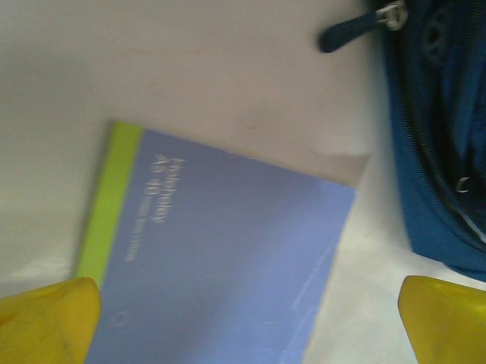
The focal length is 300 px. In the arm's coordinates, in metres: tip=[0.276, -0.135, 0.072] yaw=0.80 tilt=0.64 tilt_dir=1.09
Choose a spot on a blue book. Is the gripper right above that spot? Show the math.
Blue book: pixel (209, 246)
Going straight down, the gripper lands at: (181, 233)
Error right in the picture ≈ 0.013 m
Error up in the picture ≈ -0.011 m
Picture right, in the arm's axes = (cos(yaw), sin(yaw)) = (cos(0.80), sin(0.80)) = (0.697, 0.717)
Picture up, in the arm's axes = (-sin(yaw), cos(yaw)) = (-0.717, 0.697)
Move = error right · picture right + error up · picture up = 0.013 · (0.697, 0.717) + (-0.011) · (-0.717, 0.697) = (0.017, 0.002) m
Goal = tip + move = (0.276, -0.135) + (0.017, 0.002) = (0.293, -0.133) m
Distance to move = √(0.017² + 0.002²) = 0.017 m
Lined up (within 0.02 m)? 0.017 < 0.02, so yes
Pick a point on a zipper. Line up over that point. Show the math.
Zipper: pixel (392, 15)
Going straight down, the gripper lands at: (181, 233)
Error right in the picture ≈ 0.108 m
Error up in the picture ≈ 0.097 m
Picture right, in the arm's axes = (cos(yaw), sin(yaw)) = (cos(0.80), sin(0.80)) = (0.697, 0.717)
Picture up, in the arm's axes = (-sin(yaw), cos(yaw)) = (-0.717, 0.697)
Move = error right · picture right + error up · picture up = 0.108 · (0.697, 0.717) + 0.097 · (-0.717, 0.697) = (0.006, 0.145) m
Goal = tip + move = (0.276, -0.135) + (0.006, 0.145) = (0.282, 0.010) m
Distance to move = √(0.006² + 0.145²) = 0.145 m
Lined up to begin with (within 0.02 m)? 0.145 ≥ 0.02, so no
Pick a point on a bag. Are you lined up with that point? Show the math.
Bag: pixel (434, 38)
Going straight down, the gripper lands at: (181, 233)
Error right in the picture ≈ 0.126 m
Error up in the picture ≈ 0.087 m
Picture right, in the arm's axes = (cos(yaw), sin(yaw)) = (cos(0.80), sin(0.80)) = (0.697, 0.717)
Picture up, in the arm's axes = (-sin(yaw), cos(yaw)) = (-0.717, 0.697)
Move = error right · picture right + error up · picture up = 0.126 · (0.697, 0.717) + 0.087 · (-0.717, 0.697) = (0.025, 0.151) m
Goal = tip + move = (0.276, -0.135) + (0.025, 0.151) = (0.301, 0.016) m
Distance to move = √(0.025² + 0.151²) = 0.153 m
Lined up (within 0.02 m)? 0.153 ≥ 0.02, so no
